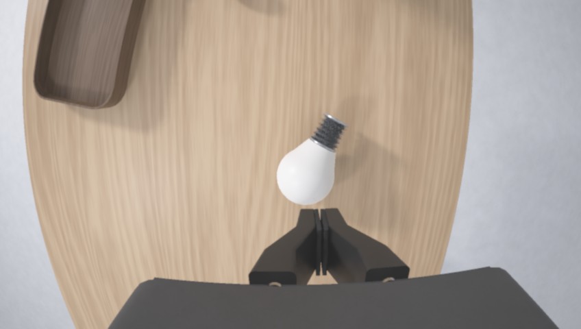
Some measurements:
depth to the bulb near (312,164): 9.4 inches
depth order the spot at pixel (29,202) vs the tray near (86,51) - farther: the spot at pixel (29,202)
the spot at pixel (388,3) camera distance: 9.8 inches
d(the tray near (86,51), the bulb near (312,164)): 10.4 inches
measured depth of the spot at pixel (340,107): 10.7 inches
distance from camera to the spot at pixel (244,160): 11.2 inches
